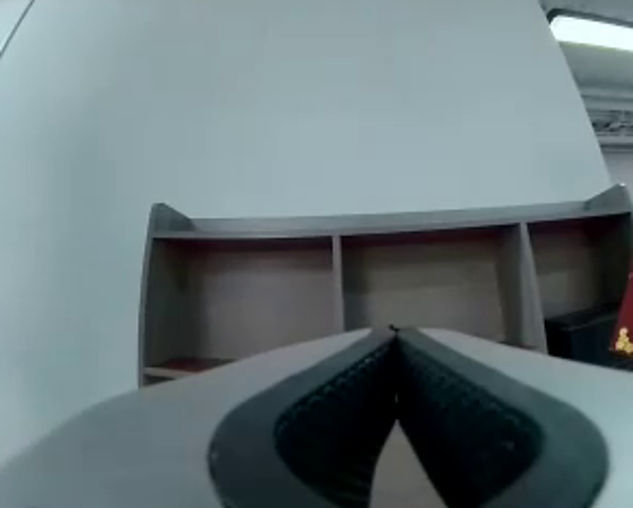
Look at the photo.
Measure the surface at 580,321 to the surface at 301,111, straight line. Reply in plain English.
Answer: Around 70.4 centimeters.
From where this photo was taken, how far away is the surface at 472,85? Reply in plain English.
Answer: 66.0 centimeters from the camera.
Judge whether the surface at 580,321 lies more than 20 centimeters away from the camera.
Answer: Yes.
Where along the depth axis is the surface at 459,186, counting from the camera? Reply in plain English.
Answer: Around 63.2 centimeters.
